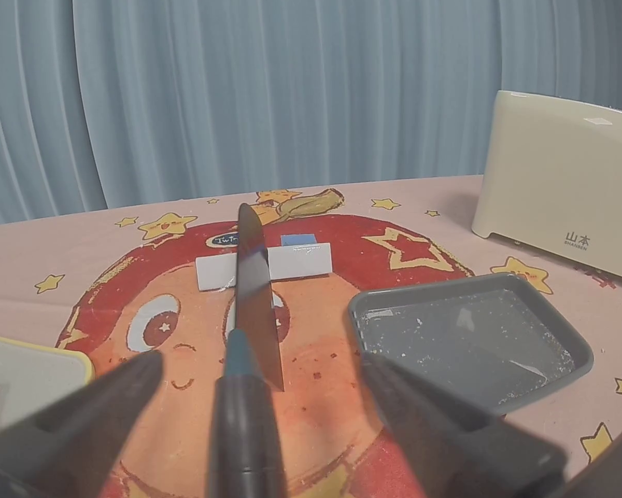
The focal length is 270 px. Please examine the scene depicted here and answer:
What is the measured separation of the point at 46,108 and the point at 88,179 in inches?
12.54

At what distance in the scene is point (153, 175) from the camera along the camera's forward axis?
817 mm

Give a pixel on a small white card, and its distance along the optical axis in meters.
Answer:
(302,262), 0.230 meters

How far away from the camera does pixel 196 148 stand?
0.83 metres

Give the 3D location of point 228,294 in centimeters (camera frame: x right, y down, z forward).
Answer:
(-6.7, 3.9, 21.6)

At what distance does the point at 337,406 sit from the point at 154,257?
0.24 metres

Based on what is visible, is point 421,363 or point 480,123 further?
point 480,123

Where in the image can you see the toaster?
(582, 185)

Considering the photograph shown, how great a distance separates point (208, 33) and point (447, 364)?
0.96m

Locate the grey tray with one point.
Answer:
(470, 341)

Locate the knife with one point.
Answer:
(254, 290)

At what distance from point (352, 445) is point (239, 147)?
891 mm

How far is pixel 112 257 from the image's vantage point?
26.3 centimetres

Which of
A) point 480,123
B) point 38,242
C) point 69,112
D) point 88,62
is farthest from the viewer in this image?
point 480,123

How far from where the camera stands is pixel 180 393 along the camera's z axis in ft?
0.45

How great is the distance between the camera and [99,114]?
2.131ft

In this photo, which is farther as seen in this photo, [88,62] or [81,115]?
[81,115]

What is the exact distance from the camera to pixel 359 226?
1.053 ft

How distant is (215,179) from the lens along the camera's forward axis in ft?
2.90

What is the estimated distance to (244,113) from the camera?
0.80 meters

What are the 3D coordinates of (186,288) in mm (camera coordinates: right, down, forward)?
(-108, 36, 222)
